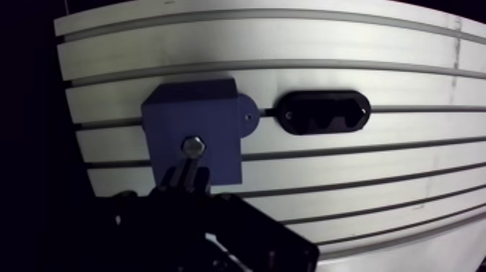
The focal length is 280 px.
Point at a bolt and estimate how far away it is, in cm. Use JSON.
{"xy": [193, 145], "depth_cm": 21.4}
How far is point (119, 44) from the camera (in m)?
0.243
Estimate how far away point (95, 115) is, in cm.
27.1
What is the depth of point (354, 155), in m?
0.311
